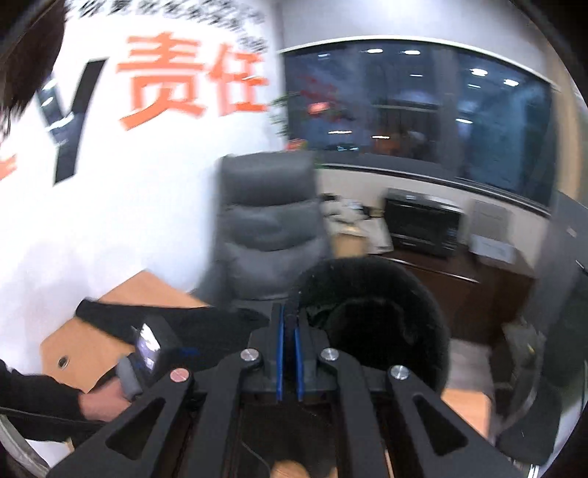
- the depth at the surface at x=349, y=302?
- The scene depth at the surface at x=349, y=302 is 14.9 cm.
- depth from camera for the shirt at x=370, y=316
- In this image, the depth of the shirt at x=370, y=316 is roughly 14.8 cm.
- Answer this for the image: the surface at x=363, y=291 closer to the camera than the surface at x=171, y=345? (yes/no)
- yes
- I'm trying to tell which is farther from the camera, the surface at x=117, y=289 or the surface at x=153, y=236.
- Depth comparison of the surface at x=117, y=289 and the surface at x=153, y=236: the farther is the surface at x=153, y=236.
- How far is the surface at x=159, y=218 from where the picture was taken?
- The surface at x=159, y=218 appears at a camera distance of 96.8 cm.
